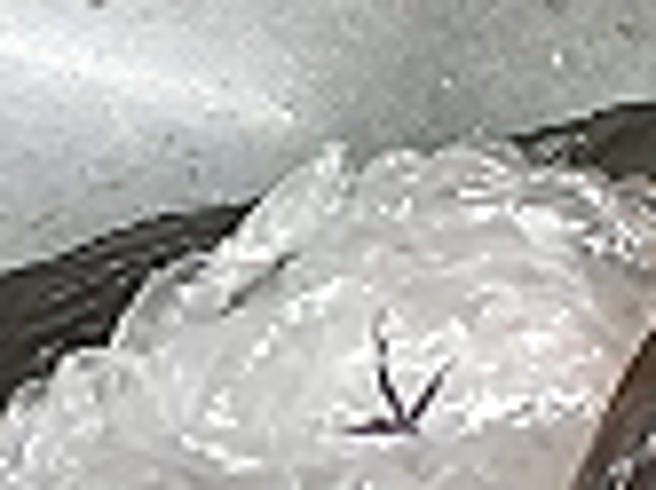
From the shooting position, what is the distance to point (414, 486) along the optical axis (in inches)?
5.59

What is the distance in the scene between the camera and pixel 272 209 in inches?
10.39

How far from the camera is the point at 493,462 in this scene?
0.140 meters

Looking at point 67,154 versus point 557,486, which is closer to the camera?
point 557,486

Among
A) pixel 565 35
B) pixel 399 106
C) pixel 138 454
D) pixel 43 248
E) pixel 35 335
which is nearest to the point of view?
pixel 138 454

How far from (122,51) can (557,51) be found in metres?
0.255

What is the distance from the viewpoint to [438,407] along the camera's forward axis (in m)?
0.145

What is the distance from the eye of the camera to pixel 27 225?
1.061ft

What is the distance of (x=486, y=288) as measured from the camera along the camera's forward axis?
163 mm

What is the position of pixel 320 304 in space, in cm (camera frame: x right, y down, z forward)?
(-0.1, 1.3, 15.9)

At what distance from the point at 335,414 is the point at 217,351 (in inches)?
1.23

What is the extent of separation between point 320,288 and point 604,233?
9.3 cm

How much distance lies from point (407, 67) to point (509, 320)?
0.262 m

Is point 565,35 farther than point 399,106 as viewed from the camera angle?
Yes

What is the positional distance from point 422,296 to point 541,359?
1.16 inches

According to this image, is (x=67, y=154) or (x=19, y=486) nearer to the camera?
(x=19, y=486)

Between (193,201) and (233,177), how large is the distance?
0.071ft

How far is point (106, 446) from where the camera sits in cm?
16.7

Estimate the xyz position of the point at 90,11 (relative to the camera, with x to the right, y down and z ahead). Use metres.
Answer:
(-0.103, -0.104, 0.334)

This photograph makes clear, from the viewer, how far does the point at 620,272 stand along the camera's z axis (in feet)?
0.605

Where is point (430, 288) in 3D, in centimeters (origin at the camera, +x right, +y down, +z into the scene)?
(2.4, 1.0, 16.2)

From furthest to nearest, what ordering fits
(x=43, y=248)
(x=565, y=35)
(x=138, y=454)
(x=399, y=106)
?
(x=565, y=35) > (x=399, y=106) > (x=43, y=248) > (x=138, y=454)

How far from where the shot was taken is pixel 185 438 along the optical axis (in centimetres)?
16.2
